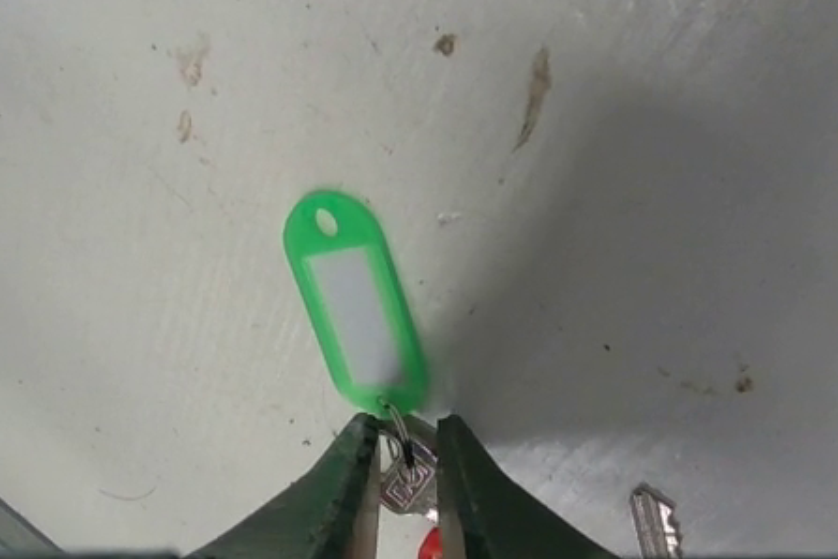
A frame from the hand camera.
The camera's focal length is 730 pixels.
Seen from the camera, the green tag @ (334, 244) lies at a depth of 0.14 m.
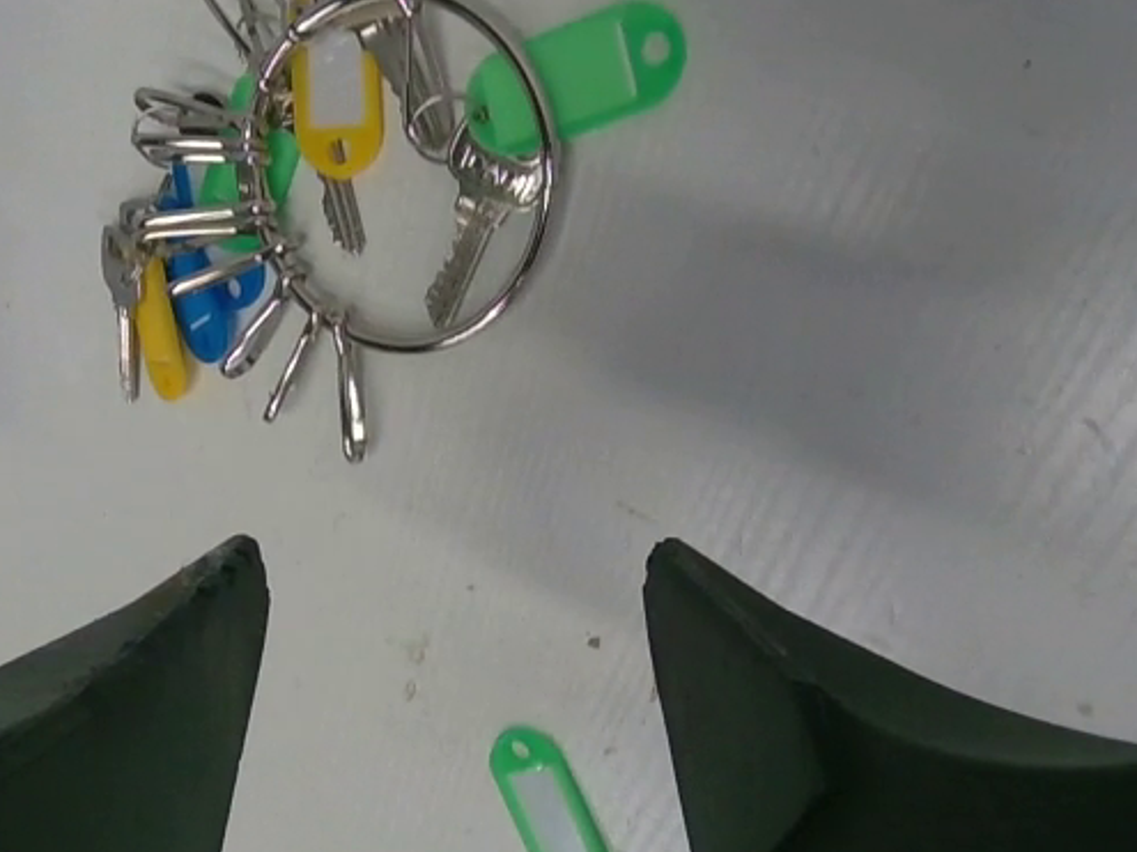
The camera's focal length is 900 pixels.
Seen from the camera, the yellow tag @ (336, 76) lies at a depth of 0.21 m.
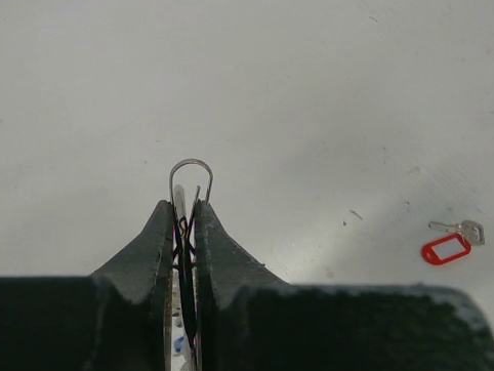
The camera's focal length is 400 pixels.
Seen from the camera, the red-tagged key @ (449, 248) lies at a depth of 0.39 m.
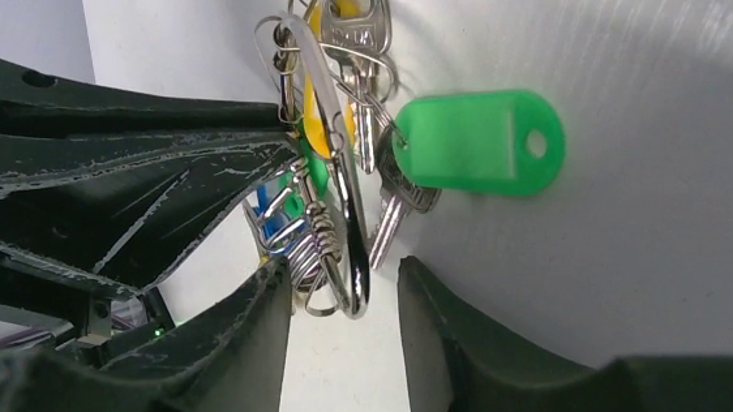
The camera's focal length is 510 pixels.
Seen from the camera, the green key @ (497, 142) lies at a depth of 0.11 m.
